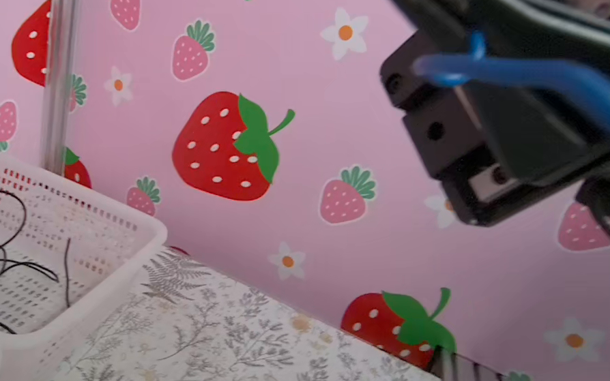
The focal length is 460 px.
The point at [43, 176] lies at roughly 58 cm from the camera.
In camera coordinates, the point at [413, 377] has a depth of 64 cm.
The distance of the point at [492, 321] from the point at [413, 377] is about 14 cm.
